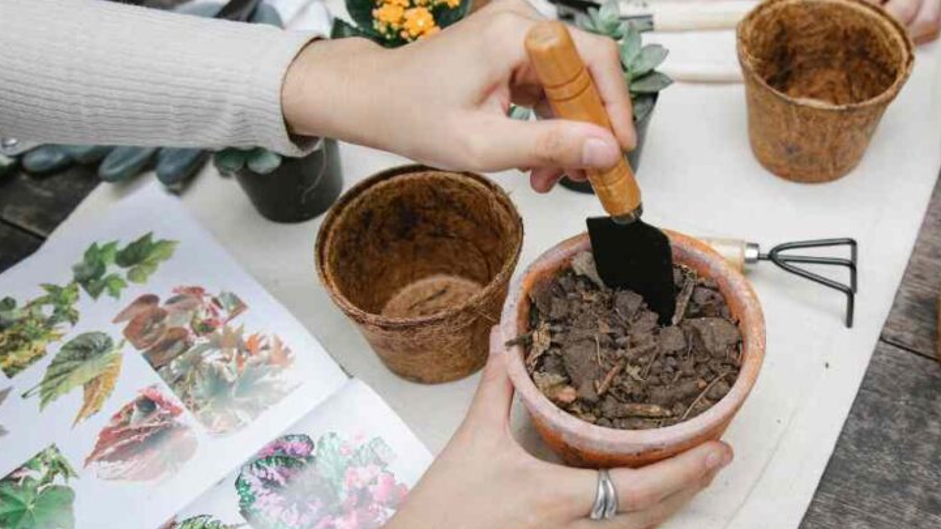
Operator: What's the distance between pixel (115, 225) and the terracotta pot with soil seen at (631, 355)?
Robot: approx 34.0 centimetres
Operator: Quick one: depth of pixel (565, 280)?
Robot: Looks like 57.8 centimetres.
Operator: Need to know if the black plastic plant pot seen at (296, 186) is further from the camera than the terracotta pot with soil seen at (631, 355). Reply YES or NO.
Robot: YES
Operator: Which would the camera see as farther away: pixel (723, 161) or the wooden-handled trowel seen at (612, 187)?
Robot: That would be pixel (723, 161).
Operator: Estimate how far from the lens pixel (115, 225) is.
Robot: Somewhere near 68.8 centimetres.
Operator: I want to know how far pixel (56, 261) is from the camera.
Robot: About 67.0 centimetres from the camera.
